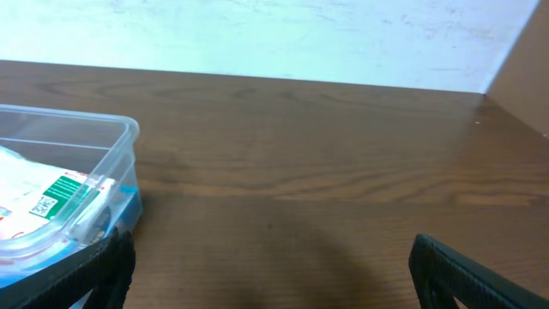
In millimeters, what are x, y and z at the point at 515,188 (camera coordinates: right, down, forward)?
(323, 47, 366)

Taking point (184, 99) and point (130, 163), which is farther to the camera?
point (184, 99)

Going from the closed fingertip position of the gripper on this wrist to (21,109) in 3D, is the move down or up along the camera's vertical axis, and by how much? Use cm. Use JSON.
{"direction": "up", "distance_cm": 7.2}

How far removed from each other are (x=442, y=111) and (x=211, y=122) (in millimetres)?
439

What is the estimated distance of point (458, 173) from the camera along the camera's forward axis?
1.249 feet

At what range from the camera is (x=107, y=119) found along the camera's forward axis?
0.789ft

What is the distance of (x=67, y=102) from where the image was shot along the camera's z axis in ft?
1.43

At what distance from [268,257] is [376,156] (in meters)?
0.23

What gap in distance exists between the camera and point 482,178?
37.7cm

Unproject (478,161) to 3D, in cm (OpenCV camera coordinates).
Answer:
(30.6, 1.3, 40.9)

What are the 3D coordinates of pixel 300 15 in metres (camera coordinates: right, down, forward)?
(0.052, -0.252, 0.504)

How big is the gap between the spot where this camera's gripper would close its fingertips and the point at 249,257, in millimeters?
168

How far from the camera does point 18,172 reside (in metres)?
0.23

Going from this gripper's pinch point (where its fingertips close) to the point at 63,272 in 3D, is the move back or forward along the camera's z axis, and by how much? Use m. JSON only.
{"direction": "back", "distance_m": 0.031}

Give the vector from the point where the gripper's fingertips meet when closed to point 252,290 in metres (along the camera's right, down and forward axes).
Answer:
(-0.016, 0.077, 0.132)

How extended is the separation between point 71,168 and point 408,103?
1.836ft

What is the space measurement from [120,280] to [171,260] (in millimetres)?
170

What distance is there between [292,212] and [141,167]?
0.19m

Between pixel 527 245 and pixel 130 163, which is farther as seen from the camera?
pixel 527 245

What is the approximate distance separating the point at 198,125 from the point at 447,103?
0.50 m

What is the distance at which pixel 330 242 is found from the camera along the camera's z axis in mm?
272

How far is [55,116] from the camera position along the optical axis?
0.24m

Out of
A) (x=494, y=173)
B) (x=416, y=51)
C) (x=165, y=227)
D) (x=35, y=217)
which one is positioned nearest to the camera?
(x=35, y=217)

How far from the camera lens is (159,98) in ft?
1.55

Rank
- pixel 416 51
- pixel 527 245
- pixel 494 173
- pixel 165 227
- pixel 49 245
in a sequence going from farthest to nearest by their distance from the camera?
pixel 416 51, pixel 494 173, pixel 527 245, pixel 165 227, pixel 49 245

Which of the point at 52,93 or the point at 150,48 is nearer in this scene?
the point at 52,93

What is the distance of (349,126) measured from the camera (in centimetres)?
45.5
